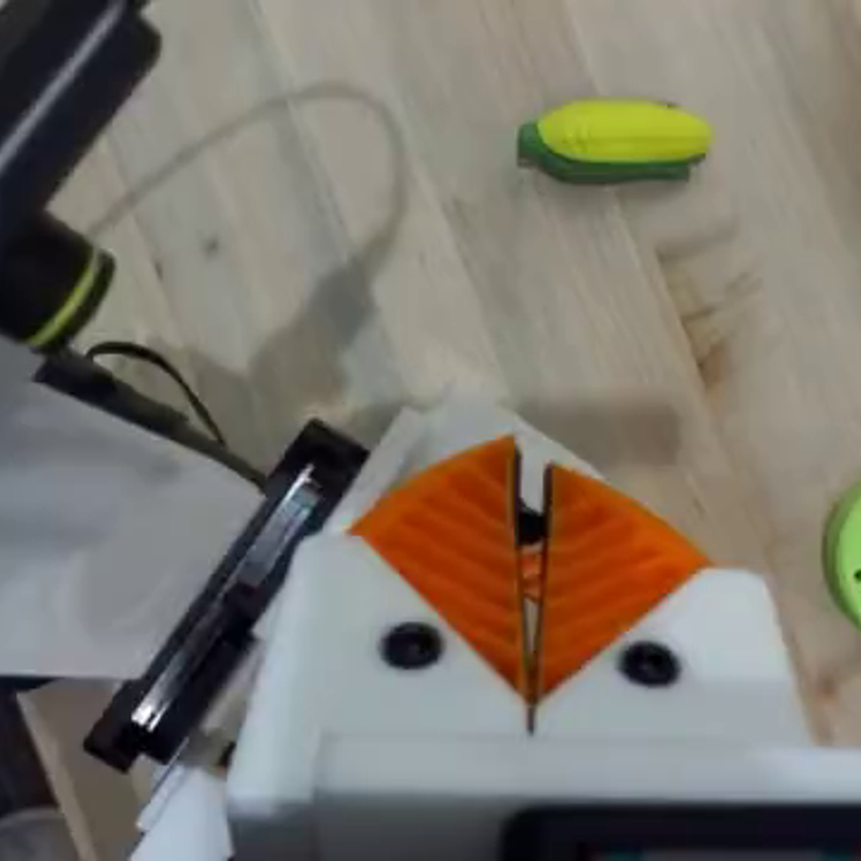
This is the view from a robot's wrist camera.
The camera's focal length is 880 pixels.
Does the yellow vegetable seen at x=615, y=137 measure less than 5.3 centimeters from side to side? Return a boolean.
true
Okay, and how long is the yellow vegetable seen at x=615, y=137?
I'd guess 9.2 centimeters.
